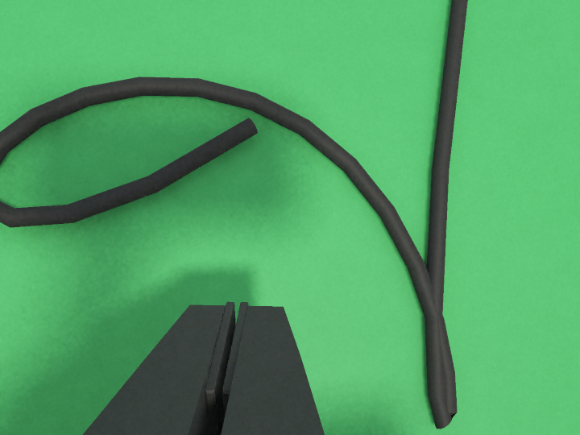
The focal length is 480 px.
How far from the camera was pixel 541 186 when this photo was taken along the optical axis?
0.407ft

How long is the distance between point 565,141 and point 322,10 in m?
0.072

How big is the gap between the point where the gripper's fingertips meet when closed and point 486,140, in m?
0.083

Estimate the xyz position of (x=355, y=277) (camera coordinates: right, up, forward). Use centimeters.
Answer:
(1.5, -1.4, 11.2)

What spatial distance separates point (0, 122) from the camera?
0.103 metres

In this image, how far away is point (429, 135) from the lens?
0.395 feet

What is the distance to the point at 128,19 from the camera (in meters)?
0.111

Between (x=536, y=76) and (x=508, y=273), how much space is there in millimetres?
53

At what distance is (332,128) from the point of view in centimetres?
11.6

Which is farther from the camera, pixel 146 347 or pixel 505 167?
pixel 505 167

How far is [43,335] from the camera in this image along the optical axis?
3.88 inches

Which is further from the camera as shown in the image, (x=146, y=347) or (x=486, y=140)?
(x=486, y=140)

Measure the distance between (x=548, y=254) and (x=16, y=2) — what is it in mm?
138

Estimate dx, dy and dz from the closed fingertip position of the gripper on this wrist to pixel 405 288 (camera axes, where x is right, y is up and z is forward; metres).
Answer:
(0.035, 0.003, 0.035)

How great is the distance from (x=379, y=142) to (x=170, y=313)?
0.206 feet

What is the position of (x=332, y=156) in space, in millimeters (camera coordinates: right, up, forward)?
(10, 14, 112)

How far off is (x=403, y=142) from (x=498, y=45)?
3.9 cm

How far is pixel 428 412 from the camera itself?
110 mm

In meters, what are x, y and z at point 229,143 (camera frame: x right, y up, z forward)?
(-0.013, 0.016, 0.108)

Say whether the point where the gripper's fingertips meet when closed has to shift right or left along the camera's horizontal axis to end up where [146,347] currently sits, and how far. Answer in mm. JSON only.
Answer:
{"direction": "left", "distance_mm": 22}

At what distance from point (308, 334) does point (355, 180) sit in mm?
37

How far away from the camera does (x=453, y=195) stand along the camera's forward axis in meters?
0.119

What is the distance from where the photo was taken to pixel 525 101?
127 millimetres
